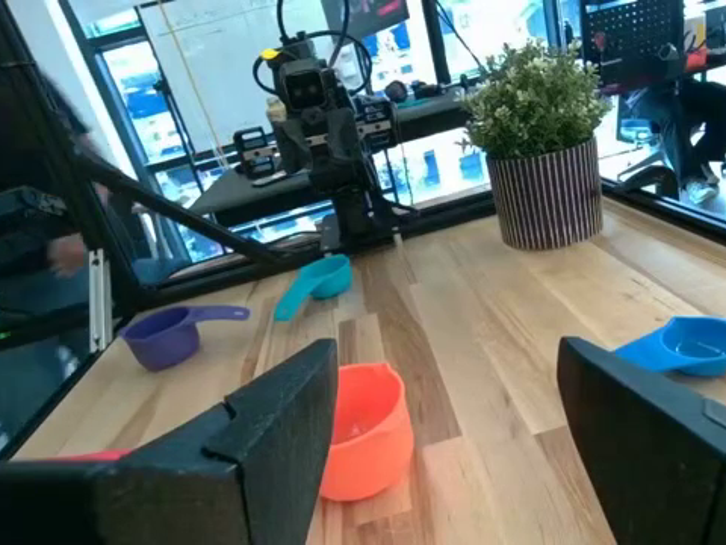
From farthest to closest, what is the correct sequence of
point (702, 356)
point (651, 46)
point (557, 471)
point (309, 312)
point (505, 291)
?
point (651, 46)
point (309, 312)
point (505, 291)
point (702, 356)
point (557, 471)

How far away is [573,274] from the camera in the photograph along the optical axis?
1.654ft

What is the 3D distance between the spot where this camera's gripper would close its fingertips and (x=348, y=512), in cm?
24.1

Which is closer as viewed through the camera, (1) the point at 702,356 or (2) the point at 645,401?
(2) the point at 645,401

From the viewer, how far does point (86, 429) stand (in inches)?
19.51

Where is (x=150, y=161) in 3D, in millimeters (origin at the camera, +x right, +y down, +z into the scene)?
(-1423, -750, 3438)

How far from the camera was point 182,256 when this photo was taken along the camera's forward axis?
2.945ft

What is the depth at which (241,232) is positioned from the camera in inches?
44.63

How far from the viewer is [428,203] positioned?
869mm

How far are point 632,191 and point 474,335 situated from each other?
360 mm

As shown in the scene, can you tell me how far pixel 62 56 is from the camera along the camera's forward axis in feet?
10.336

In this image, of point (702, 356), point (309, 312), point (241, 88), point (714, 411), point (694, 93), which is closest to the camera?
point (714, 411)

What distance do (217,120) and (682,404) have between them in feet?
10.903

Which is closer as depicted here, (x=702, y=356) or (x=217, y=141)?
(x=702, y=356)

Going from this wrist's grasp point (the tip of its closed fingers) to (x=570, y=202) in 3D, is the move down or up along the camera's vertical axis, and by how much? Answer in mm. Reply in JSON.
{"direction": "up", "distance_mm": 101}

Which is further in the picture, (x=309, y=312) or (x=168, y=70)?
(x=168, y=70)

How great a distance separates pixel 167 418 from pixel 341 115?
357 millimetres

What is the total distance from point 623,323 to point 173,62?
3.199m

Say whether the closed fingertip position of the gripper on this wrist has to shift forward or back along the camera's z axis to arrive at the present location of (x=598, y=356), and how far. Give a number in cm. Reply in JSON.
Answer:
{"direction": "back", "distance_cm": 1.9}

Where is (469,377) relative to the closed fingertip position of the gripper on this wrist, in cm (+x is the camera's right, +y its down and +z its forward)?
(6.8, 6.8, 29.1)

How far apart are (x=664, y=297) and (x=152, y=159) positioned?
3538 millimetres

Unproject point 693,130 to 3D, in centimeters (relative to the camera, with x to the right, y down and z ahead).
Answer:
(183.2, -78.6, 255.6)

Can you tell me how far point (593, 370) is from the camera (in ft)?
0.279

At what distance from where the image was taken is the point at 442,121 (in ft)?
3.646

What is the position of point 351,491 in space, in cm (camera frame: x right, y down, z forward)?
(-0.7, 13.5, 30.3)

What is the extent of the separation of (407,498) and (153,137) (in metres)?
3.518

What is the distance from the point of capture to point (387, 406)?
31.3 centimetres
